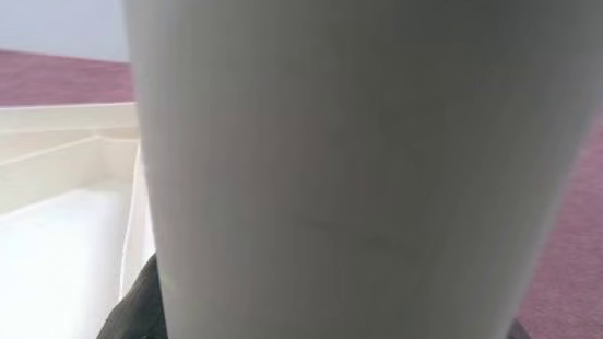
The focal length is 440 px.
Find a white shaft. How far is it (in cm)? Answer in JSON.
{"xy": [341, 170], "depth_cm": 5.2}
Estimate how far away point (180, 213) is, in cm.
6.3
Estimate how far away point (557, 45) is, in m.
0.047
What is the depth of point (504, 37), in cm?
4.6
